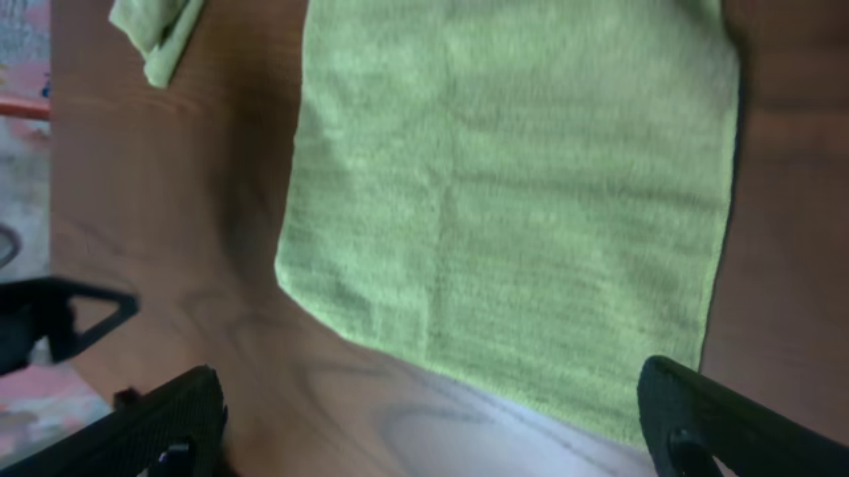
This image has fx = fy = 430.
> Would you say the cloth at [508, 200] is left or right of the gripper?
From what I can see, right.
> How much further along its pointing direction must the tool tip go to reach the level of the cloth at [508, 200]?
Approximately 17.3 cm.
